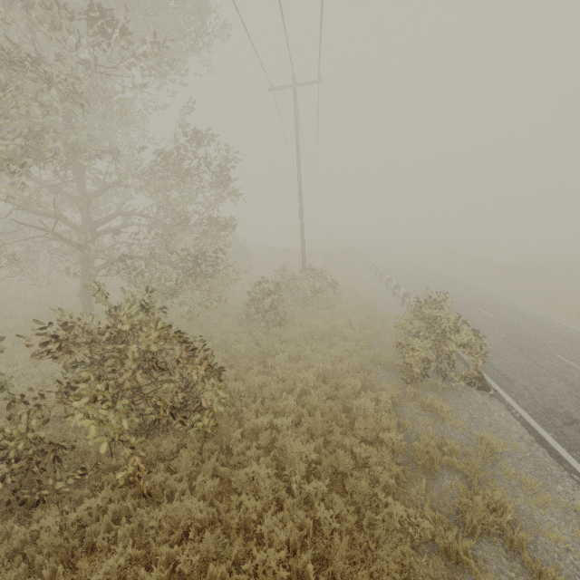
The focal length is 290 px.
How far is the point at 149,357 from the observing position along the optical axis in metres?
6.53

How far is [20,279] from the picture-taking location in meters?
13.3

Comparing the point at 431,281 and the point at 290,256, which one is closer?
the point at 431,281

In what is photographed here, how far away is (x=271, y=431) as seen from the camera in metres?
7.38

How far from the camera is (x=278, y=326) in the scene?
12.3 meters

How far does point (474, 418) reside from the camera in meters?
7.91

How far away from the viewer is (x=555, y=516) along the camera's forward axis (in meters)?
5.37

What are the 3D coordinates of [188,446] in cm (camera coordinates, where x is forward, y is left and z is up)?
(639, 225, -345)

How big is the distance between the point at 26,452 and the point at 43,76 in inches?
282

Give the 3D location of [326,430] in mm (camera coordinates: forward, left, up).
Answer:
(7363, -932, -3578)

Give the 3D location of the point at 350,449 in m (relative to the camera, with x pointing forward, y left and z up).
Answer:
(6.89, -1.43, -3.80)

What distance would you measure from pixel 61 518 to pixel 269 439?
3952 millimetres

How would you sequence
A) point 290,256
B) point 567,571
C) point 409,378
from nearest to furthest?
point 567,571
point 409,378
point 290,256

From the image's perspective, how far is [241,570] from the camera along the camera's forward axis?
4.52 m

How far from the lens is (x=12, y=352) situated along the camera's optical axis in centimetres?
997

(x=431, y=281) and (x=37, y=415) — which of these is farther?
(x=431, y=281)

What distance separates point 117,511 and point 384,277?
74.4 feet

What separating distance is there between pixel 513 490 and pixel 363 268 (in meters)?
24.1

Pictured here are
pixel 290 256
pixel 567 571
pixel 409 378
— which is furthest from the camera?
pixel 290 256

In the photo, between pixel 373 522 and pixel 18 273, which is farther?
pixel 18 273
